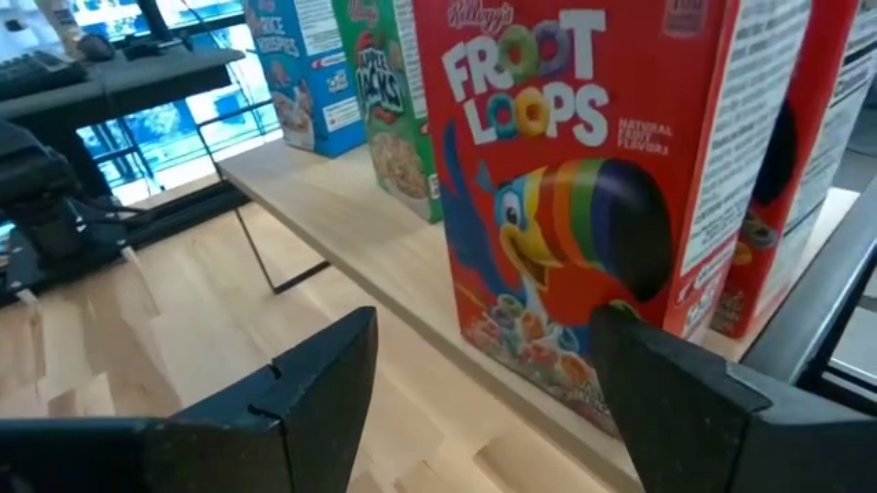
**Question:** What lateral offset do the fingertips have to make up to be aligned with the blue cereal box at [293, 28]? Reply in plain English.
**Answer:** The side-to-side move that centers the gripper on the blue cereal box at [293, 28] is 11.4 cm left.

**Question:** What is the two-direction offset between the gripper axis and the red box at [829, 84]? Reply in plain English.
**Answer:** To line the gripper up with the red box at [829, 84] in its own frame, it should move 8.0 cm right and 5.5 cm up.

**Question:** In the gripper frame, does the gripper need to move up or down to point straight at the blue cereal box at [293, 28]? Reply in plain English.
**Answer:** For pointing at the blue cereal box at [293, 28], the required vertical shift in the gripper's frame is up.

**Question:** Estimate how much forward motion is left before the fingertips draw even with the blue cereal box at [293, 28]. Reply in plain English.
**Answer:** Along where the gripper points, the separation between its tips and the blue cereal box at [293, 28] is 23.2 cm.

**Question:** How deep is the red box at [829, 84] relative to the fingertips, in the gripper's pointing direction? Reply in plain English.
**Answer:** Moving straight along its axis, the tool tip reaches the level of the red box at [829, 84] after 1.6 cm.

